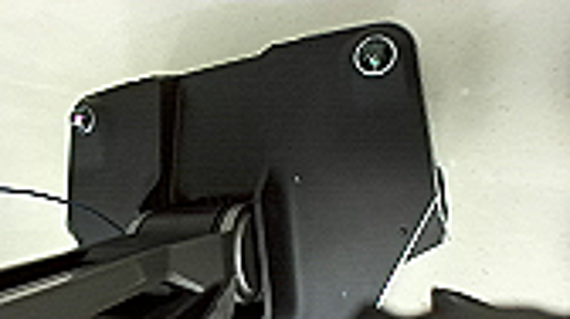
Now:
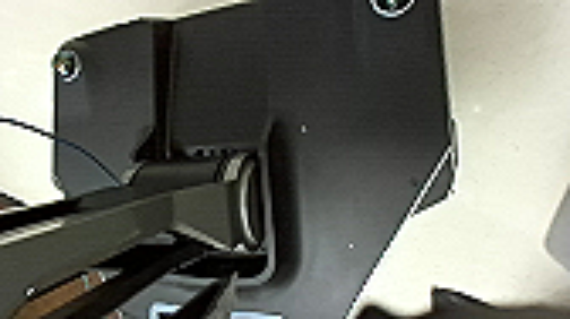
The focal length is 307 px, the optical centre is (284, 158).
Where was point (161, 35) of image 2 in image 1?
[167, 91]
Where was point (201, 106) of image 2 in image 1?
[204, 156]
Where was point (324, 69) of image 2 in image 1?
[314, 123]
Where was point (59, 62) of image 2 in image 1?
[76, 117]
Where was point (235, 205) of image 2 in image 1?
[231, 256]
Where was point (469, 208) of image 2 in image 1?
[471, 246]
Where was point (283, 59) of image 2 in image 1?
[276, 114]
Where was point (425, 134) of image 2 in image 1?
[412, 184]
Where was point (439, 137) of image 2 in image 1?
[425, 187]
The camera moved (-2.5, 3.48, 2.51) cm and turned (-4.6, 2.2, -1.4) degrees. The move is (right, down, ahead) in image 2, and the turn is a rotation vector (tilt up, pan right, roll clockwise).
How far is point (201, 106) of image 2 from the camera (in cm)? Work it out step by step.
Match in image 1: (204, 156)
Lens distortion: small
Without the rotation = (204, 156) rotated by (4.6, -2.2, 1.4) degrees = (191, 129)
Shift in y = 129 - 106 = 23 px
Pixels from centre = 129 - 158 = -29 px
Depth = (focal length * move down - pixels from centre * move ahead) / shift = (307 * 3.48 - (-29) * 2.51) / 23 = (1068.36 - (-72.79)) / 23 = 1141.15 / 23 = 49.6 cm
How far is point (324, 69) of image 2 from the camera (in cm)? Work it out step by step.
Match in image 1: (314, 123)
Lens distortion: small
Without the rotation = (314, 123) rotated by (4.6, -2.2, 1.4) degrees = (304, 99)
Shift in y = 99 - 69 = 30 px
Pixels from centre = 99 - 158 = -59 px
Depth = (focal length * move down - pixels from centre * move ahead) / shift = (307 * 3.48 - (-59) * 2.51) / 30 = (1068.36 - (-148.09)) / 30 = 1216.45 / 30 = 40.5 cm
